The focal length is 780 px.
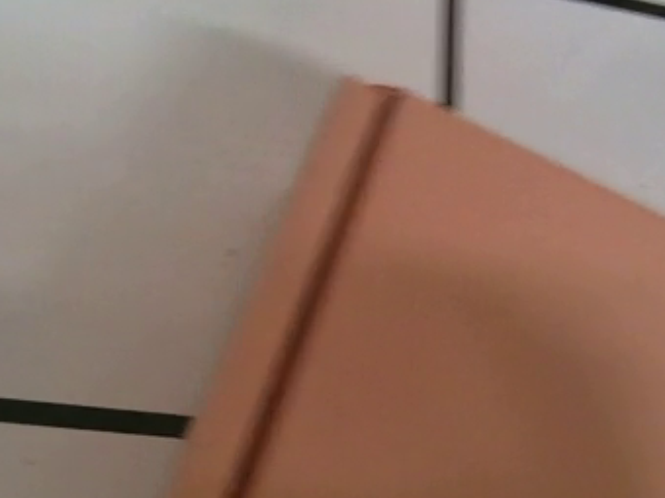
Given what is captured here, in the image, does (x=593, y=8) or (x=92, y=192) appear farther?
(x=593, y=8)

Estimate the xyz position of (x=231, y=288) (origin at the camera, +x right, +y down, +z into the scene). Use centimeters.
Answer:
(-1.8, 0.7, 13.8)

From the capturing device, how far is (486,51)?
16.7cm

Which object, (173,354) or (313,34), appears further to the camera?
(313,34)

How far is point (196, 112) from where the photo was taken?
0.476 ft

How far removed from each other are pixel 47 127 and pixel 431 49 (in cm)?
7.7

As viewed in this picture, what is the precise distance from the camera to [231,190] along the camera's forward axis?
0.469ft

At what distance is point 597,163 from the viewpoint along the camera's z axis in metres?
0.167

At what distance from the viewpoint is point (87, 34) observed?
143mm

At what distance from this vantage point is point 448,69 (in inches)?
6.42

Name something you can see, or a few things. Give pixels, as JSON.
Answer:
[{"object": "narrow creased strip", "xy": [270, 415]}]

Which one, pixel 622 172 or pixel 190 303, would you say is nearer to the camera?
pixel 190 303

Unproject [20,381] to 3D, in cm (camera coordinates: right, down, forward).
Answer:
(-5.2, 2.2, 12.3)

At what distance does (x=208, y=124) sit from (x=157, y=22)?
2.2 centimetres

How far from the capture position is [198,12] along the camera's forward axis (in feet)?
0.494

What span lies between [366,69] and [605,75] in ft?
0.176

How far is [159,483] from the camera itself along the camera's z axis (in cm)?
12.5

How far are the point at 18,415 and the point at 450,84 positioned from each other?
0.342 ft
